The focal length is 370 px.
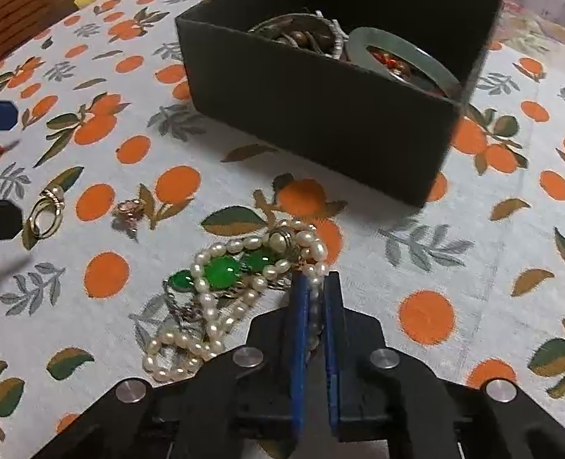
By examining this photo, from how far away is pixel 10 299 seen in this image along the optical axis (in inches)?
5.29

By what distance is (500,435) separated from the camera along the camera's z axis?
0.179 ft

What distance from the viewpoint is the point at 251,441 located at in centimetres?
10.6

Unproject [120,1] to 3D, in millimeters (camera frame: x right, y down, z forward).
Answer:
(-172, -225, 304)

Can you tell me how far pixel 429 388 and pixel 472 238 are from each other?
3.59 inches

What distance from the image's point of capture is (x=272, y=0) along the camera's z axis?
0.622ft

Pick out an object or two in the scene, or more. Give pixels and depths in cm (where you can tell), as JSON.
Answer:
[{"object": "black box", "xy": [318, 110], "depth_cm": 14.1}, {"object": "pearl necklace", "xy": [220, 305]}]

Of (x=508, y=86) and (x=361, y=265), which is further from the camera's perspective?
(x=508, y=86)

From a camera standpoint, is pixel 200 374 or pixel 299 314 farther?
pixel 299 314

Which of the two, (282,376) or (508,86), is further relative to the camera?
(508,86)

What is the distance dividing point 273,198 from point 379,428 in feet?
0.352

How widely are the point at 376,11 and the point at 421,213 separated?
143 mm

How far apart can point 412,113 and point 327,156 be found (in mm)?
51

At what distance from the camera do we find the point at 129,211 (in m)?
0.150

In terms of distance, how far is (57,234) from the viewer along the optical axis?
152 mm

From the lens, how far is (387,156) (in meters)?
0.138

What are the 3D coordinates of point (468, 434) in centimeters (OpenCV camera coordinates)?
(3.9, 4.7, 6.6)

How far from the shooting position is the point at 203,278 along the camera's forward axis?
135 millimetres
